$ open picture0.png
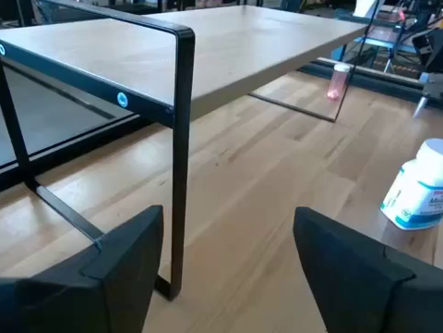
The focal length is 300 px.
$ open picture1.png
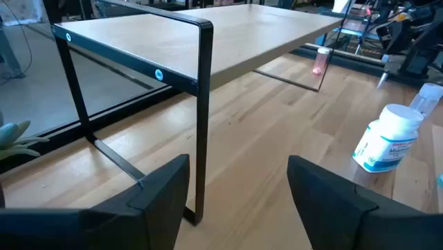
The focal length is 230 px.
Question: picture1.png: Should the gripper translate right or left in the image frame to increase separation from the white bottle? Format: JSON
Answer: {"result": "left"}

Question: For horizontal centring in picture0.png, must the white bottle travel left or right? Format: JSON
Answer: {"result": "left"}

